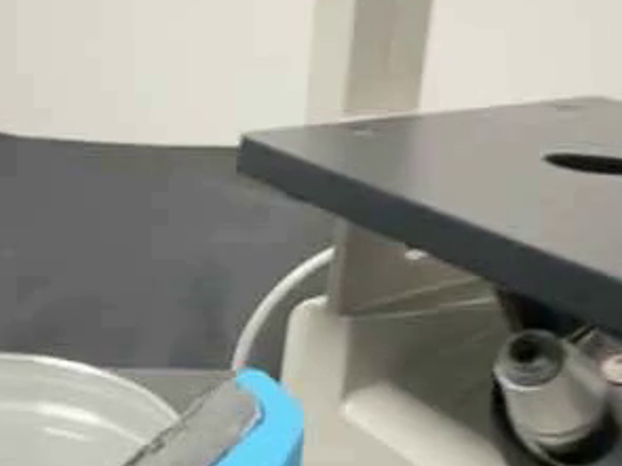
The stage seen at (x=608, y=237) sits 21 centimetres from the camera.
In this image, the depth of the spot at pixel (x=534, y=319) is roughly 26 centimetres.
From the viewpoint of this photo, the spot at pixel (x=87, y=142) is 106 centimetres away.
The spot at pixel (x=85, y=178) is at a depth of 90 centimetres.
